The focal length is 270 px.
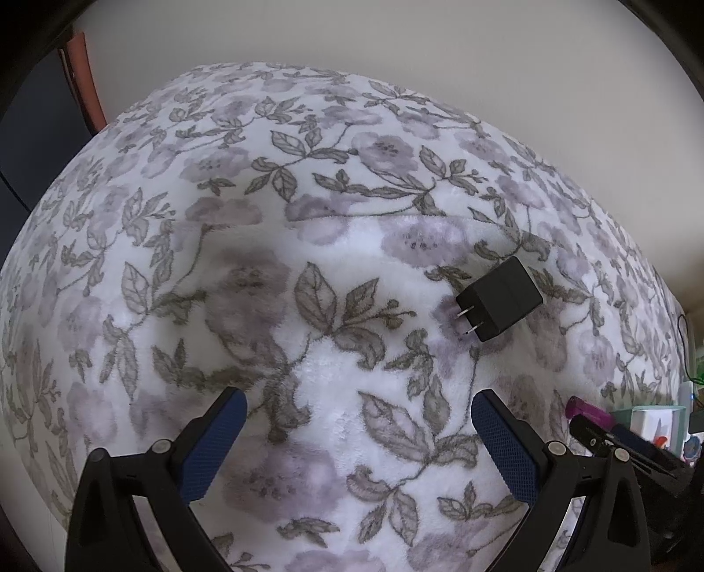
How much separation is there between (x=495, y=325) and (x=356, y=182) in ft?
0.512

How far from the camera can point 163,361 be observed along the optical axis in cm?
14.1

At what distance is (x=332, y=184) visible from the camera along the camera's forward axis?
0.206m

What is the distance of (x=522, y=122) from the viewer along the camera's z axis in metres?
0.269

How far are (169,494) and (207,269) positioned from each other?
0.154 metres

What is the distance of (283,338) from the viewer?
158 mm

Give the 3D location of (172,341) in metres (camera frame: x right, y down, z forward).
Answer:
(-0.120, 0.020, 0.146)

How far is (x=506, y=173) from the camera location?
251 millimetres

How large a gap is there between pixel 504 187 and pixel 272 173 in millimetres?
234

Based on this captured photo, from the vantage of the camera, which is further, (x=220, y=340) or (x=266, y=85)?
(x=266, y=85)

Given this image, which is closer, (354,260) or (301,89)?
(354,260)

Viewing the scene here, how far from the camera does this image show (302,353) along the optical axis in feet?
0.511

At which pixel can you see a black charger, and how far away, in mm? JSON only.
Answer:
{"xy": [499, 299], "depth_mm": 158}

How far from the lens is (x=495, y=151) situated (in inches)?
10.43

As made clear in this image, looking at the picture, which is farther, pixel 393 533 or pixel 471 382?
pixel 471 382

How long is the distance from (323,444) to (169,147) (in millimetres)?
333

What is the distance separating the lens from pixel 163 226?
0.565ft

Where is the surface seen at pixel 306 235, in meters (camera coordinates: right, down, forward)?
(-0.035, -0.051, 0.178)
